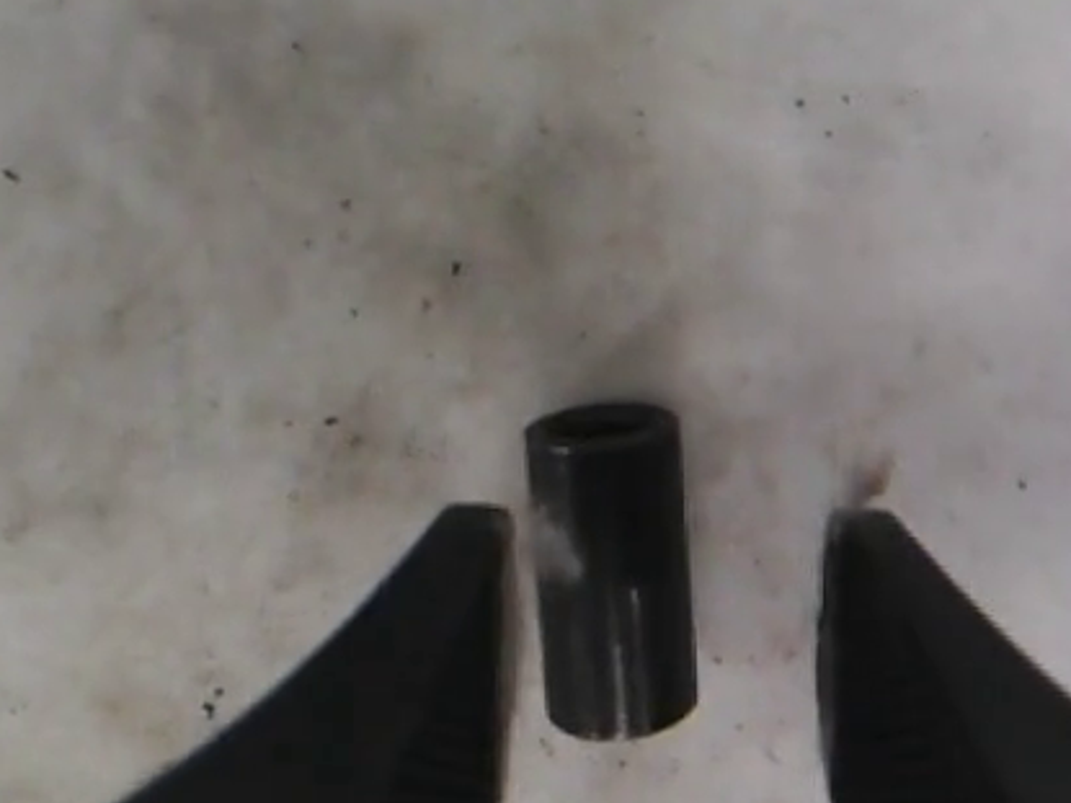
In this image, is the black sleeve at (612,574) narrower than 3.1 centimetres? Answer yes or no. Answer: Yes.
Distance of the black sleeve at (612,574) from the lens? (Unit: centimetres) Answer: 14.3
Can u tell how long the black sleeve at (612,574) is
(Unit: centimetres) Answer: 3.7
